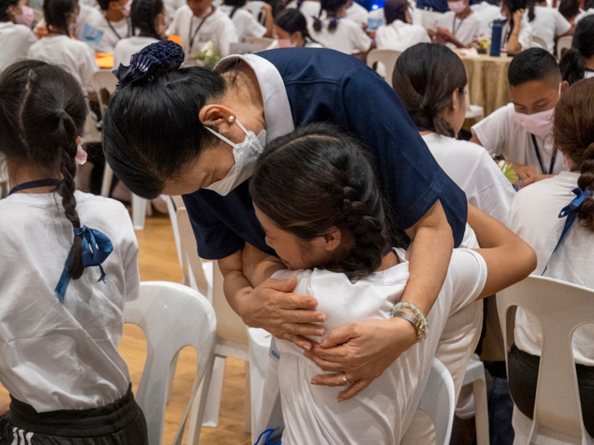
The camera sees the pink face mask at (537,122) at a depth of 10.5 feet.
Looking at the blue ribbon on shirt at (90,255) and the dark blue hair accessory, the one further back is the blue ribbon on shirt.
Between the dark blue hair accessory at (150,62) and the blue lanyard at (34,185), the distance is 1.4 feet.
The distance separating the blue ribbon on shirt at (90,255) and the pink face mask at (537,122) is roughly 5.9 feet.
